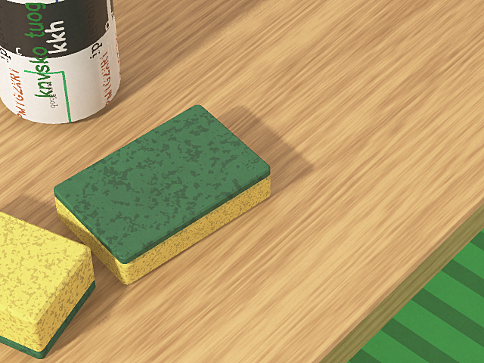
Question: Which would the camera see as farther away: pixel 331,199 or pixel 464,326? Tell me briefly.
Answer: Pixel 464,326 is further.

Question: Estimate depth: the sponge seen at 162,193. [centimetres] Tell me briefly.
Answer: That's 82.5 centimetres.

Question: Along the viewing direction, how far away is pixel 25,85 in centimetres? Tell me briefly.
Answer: The depth is 86.8 centimetres.

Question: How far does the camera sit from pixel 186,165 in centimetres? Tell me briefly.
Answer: It's roughly 83.9 centimetres from the lens.

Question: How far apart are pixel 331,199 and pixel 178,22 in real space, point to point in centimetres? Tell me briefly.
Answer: It comes to 17.4 centimetres.

